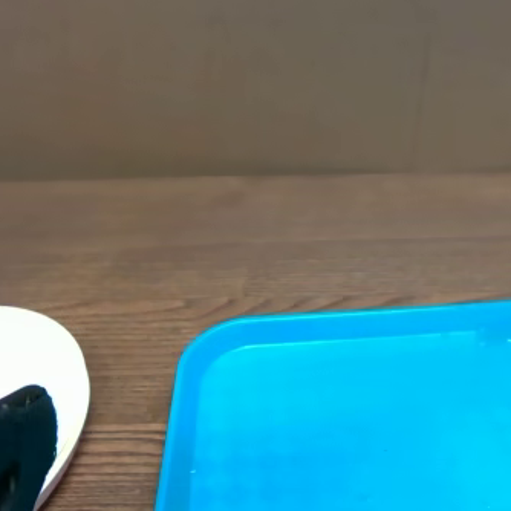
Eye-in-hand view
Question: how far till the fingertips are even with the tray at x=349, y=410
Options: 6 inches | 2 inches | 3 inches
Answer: 6 inches

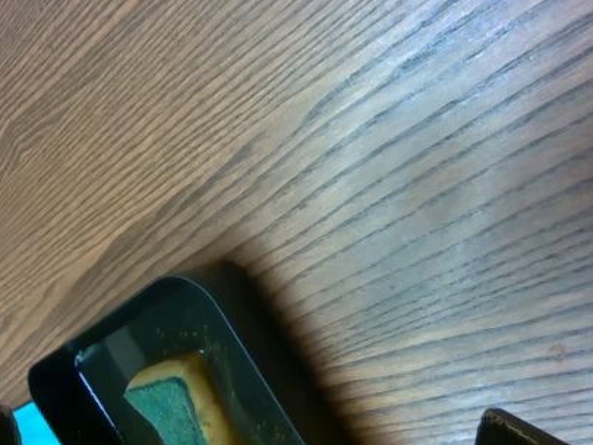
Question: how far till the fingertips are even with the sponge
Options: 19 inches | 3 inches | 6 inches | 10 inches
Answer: 6 inches

